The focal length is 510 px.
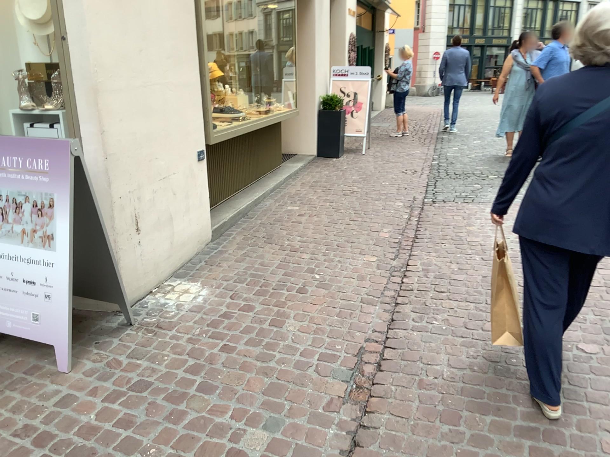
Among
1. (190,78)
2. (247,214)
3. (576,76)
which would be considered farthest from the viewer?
(247,214)

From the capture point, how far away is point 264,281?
345cm

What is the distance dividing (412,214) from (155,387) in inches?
127

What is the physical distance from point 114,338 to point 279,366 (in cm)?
93

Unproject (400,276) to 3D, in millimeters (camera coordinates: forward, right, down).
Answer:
(3523, 699, 330)

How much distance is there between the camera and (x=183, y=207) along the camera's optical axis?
12.0 ft

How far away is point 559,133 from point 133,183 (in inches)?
88.2

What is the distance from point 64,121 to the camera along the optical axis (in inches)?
111

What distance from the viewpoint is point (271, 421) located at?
84.2 inches

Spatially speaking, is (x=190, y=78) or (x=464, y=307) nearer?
(x=464, y=307)

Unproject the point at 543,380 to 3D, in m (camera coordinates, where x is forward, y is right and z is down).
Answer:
(2.09, 1.00, 0.63)

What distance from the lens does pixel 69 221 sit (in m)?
2.36

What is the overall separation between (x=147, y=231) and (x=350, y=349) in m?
1.47

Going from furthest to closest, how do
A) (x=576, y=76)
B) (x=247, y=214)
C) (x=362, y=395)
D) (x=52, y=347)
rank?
(x=247, y=214), (x=52, y=347), (x=362, y=395), (x=576, y=76)

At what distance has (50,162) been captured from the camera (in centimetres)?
238

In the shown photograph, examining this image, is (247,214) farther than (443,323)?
Yes

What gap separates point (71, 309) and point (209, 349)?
857 mm

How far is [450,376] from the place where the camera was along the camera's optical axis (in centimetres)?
238

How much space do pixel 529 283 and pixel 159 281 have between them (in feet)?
7.53

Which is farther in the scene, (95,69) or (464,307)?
(464,307)

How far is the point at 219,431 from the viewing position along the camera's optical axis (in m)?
2.08

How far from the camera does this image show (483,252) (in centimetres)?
385

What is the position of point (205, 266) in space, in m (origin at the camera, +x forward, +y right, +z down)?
(3.68, -0.69, 0.28)
